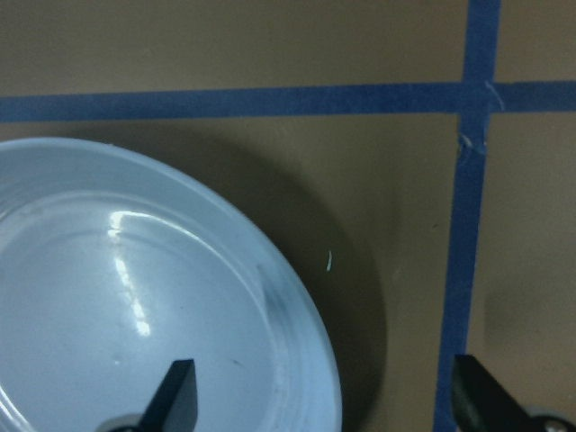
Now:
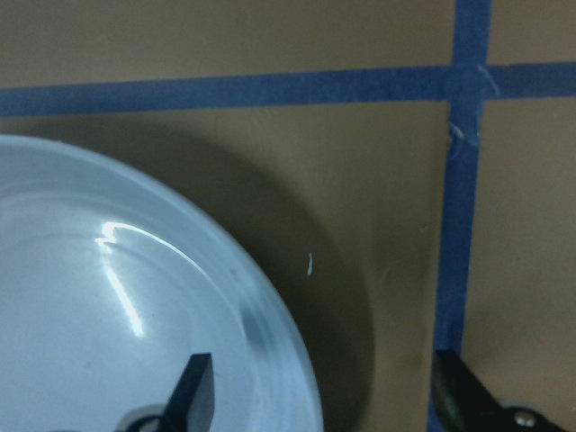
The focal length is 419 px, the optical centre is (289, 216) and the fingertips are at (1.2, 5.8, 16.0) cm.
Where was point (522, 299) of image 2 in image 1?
[523, 294]
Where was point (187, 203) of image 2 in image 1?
[225, 202]
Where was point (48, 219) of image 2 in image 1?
[86, 216]
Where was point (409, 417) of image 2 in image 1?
[418, 404]
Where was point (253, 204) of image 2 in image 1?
[279, 205]
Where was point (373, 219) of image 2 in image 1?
[389, 219]
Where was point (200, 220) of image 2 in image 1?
[236, 218]
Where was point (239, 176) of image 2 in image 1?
[267, 179]
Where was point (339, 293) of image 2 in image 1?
[356, 288]
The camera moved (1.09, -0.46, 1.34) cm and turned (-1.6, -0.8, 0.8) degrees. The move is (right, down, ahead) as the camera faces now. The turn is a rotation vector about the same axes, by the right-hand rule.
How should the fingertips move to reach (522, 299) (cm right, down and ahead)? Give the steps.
Match in image 1: (523, 294)
Lens distortion: small
Corrected for the turn = (523, 294) rotated by (1.6, 0.8, -0.8) degrees = (531, 279)
Shift in y = 279 - 299 = -20 px
Pixels from centre = 279 - 216 = 63 px
Depth = (focal length * move down - pixels from centre * move ahead) / shift = (419 * (-0.46) - 63 * 1.34) / (-20) = (-192.74 - 84.42) / (-20) = -277.16 / (-20) = 13.9 cm
Right of the camera = (x - centre x) * depth / focal length = (522 - 289) * 13.9 / 419 = 7.7 cm
Down from the camera = (y - centre y) * depth / focal length = (299 - 216) * 13.9 / 419 = 2.8 cm
Offset = (right, down, depth) - fingertips = (7.7, 2.8, 13.9) - (1.2, 5.8, 16.0) = (6.5, -3.0, -2.1) cm
Would the fingertips close on that exact spot? no
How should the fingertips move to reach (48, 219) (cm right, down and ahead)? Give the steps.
Match in image 1: (86, 216)
Lens distortion: small
Corrected for the turn = (86, 216) rotated by (1.6, 0.8, -0.8) degrees = (93, 207)
Shift in x = 93 - 48 = 45 px
Pixels from centre = 93 - 289 = -196 px
Depth = (focal length * move right - pixels from centre * move ahead) / shift = (419 * 1.09 - (-196) * 1.34) / 45 = (456.71 - (-262.64)) / 45 = 719.35 / 45 = 16.0 cm
Right of the camera = (x - centre x) * depth / focal length = (48 - 289) * 16.0 / 419 = -9.2 cm
Down from the camera = (y - centre y) * depth / focal length = (219 - 216) * 16.0 / 419 = 0.1 cm
Offset = (right, down, depth) - fingertips = (-9.2, 0.1, 16.0) - (1.2, 5.8, 16.0) = (-10.4, -5.7, 0.0) cm
Would the fingertips close on that exact spot? no
